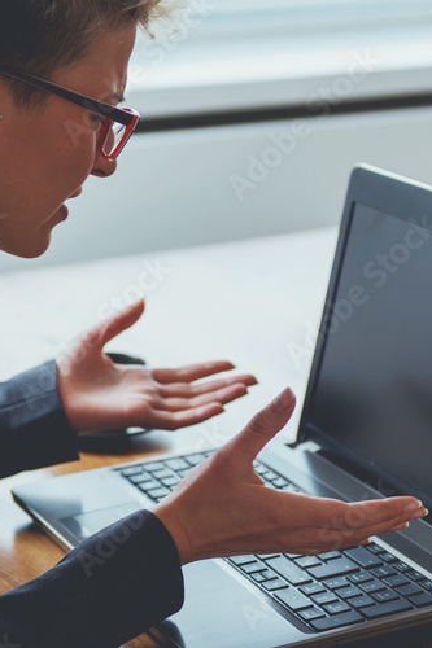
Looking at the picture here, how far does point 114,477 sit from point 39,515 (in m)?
0.10

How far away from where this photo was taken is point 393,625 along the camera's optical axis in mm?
946

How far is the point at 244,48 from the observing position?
2.79m

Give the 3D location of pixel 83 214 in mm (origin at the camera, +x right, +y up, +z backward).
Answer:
(-250, 207, -2354)

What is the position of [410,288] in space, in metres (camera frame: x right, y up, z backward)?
(0.18, 0.03, -1.15)

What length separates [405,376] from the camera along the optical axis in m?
1.15

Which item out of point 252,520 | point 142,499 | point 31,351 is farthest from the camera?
point 31,351

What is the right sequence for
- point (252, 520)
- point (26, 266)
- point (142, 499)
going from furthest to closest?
point (26, 266), point (142, 499), point (252, 520)

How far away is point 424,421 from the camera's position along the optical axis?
1118 mm

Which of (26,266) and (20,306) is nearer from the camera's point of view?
(20,306)

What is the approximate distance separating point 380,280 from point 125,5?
13.8 inches

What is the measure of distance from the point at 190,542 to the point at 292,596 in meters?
0.10

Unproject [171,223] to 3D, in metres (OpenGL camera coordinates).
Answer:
(-0.09, 0.20, -2.45)

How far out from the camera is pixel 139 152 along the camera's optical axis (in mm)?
2366

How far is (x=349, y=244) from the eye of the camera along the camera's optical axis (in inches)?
48.9

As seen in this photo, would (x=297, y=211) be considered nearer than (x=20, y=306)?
No

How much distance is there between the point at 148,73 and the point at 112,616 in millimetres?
1758

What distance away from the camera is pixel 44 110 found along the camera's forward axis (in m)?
1.06

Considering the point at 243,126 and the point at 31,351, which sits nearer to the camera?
the point at 31,351

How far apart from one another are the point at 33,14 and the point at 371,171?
0.38 metres

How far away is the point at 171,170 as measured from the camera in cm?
241

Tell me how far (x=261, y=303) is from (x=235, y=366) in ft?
0.84

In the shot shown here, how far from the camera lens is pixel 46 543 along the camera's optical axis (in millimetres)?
1159
